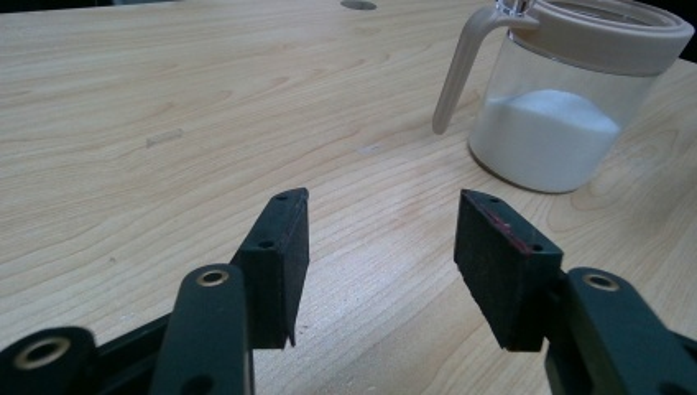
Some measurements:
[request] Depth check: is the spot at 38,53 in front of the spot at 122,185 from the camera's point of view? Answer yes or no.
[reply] no
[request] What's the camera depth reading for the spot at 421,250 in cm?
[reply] Looks like 17.1 cm.
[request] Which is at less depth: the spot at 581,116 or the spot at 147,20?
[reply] The nearer one is the spot at 581,116.
